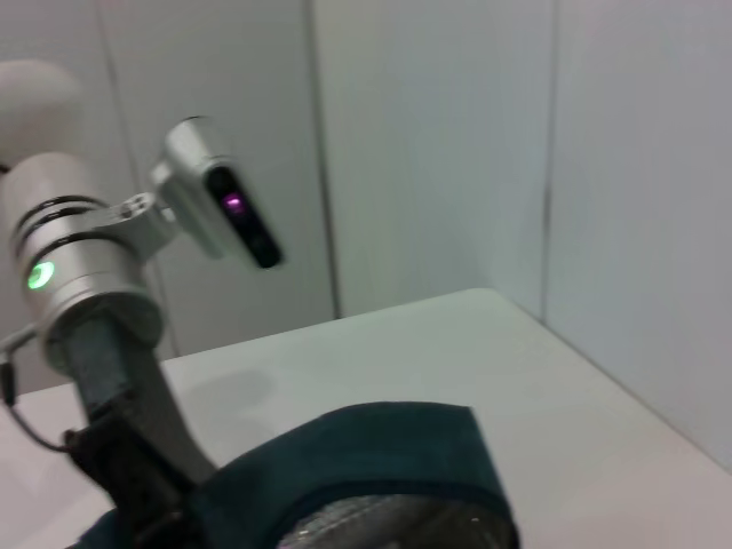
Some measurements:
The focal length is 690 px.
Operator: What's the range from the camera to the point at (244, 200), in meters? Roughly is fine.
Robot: About 0.38 m.
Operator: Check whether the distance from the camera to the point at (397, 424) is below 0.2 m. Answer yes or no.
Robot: No.
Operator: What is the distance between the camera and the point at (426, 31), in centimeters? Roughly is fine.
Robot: About 82 cm.
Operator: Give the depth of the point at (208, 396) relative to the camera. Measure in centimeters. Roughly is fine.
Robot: About 68 cm.
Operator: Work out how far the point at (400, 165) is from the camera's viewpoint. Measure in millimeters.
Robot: About 991 mm.
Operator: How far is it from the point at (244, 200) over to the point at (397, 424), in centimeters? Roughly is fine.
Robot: About 16 cm.
